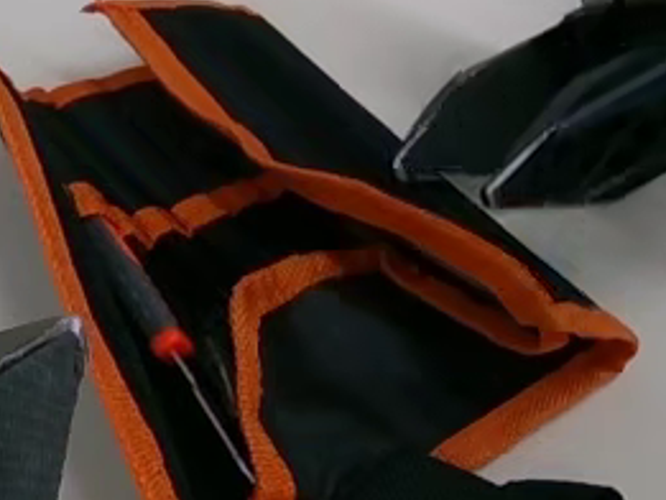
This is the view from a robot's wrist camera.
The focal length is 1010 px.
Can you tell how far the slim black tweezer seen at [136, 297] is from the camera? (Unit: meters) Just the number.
0.220
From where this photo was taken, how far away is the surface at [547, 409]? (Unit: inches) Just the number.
9.2
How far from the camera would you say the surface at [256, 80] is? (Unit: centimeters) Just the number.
28.7
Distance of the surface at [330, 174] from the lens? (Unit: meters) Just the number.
0.253
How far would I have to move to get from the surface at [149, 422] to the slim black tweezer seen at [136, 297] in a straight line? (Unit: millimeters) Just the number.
32
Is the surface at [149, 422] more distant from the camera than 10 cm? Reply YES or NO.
YES
